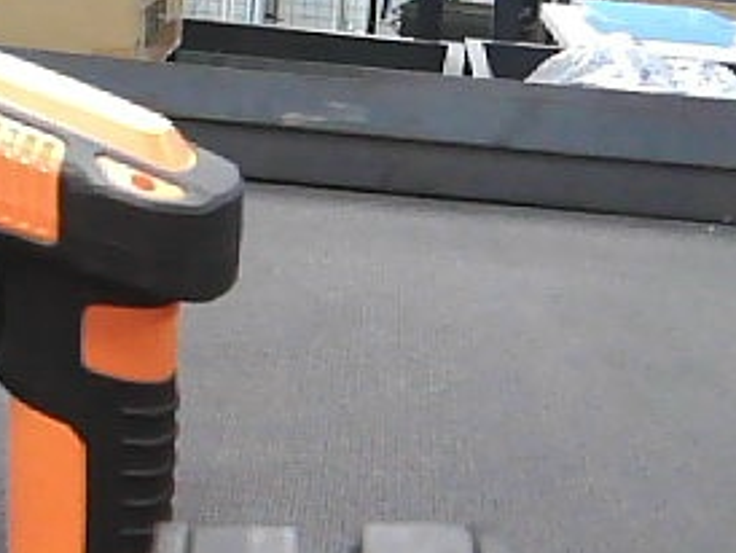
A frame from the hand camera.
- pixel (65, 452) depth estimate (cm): 35
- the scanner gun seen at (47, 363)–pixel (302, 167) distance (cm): 62
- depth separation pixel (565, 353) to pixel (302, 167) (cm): 26
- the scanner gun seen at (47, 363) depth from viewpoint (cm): 34
